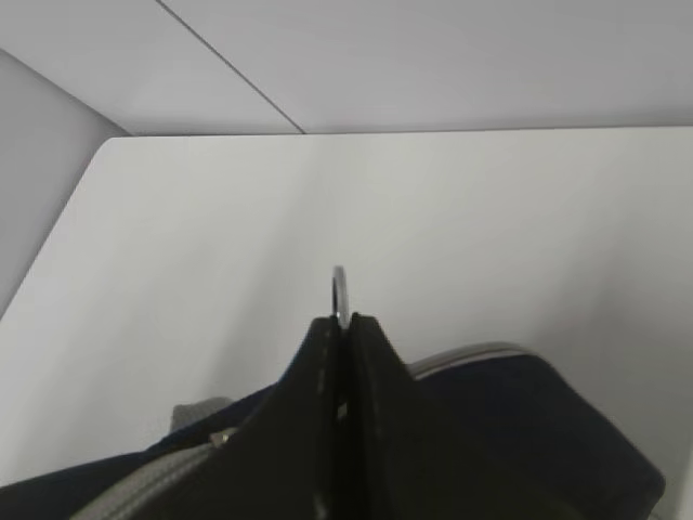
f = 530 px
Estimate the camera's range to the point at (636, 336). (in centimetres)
22.8 centimetres
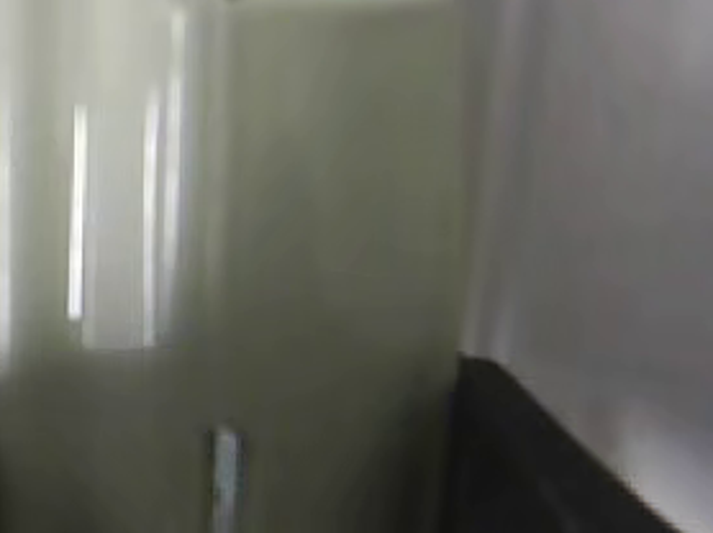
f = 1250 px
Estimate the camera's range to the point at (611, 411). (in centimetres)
13.6 centimetres
